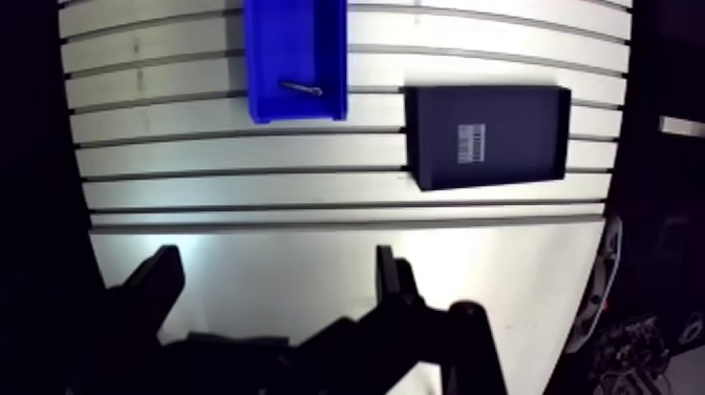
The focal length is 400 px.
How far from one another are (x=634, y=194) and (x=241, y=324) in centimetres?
181.2

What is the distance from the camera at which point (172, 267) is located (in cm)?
15.8

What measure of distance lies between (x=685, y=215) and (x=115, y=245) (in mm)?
2456

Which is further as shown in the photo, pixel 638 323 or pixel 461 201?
pixel 638 323

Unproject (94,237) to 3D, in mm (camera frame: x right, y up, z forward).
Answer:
(-377, -44, 512)

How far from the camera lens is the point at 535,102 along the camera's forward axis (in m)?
0.474

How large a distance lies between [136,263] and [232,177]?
20.7cm

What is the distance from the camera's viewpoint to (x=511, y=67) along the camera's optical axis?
1.508 feet

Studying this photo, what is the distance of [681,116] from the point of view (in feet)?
4.573

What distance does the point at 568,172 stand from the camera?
0.524 meters

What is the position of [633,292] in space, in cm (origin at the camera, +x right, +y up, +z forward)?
(158.7, -46.8, 179.4)

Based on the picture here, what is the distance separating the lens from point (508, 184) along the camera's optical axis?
0.503m

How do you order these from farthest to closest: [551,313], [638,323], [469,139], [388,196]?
[638,323] > [551,313] > [388,196] > [469,139]

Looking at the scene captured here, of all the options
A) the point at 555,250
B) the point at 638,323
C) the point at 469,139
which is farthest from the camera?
the point at 638,323

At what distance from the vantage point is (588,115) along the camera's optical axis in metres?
0.488

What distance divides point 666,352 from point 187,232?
2.564m

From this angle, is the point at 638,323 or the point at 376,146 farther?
the point at 638,323

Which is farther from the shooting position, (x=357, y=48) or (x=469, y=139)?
(x=469, y=139)

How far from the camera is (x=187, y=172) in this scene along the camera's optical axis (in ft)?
1.641

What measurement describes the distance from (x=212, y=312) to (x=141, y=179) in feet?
0.743

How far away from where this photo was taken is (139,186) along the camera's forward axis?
1.629 ft

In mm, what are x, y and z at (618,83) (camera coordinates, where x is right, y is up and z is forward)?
(393, 182, 468)

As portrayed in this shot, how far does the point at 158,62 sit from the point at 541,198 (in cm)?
55.3
